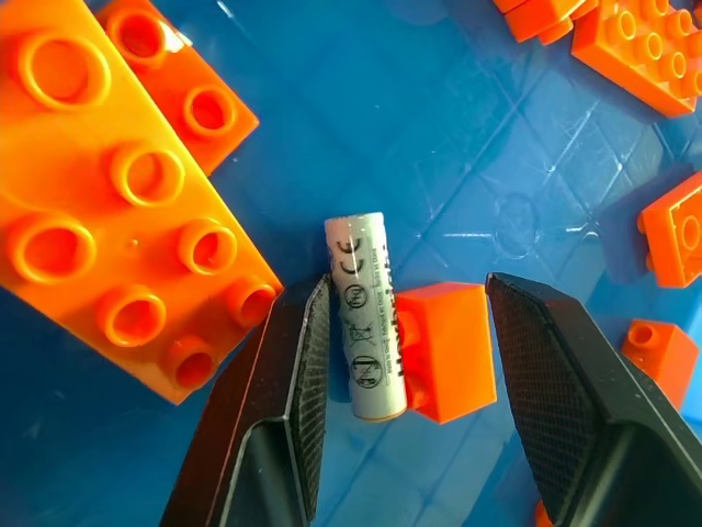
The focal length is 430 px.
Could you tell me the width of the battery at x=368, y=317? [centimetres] Approximately 1.2 cm.
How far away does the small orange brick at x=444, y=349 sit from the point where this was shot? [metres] Approximately 0.101 m.
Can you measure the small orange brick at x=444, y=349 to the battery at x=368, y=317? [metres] Approximately 0.020 m.
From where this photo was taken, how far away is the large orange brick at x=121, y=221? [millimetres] Approximately 68 mm.
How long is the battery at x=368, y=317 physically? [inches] Approximately 1.8 in.
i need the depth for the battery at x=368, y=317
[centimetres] Approximately 9.6 cm.
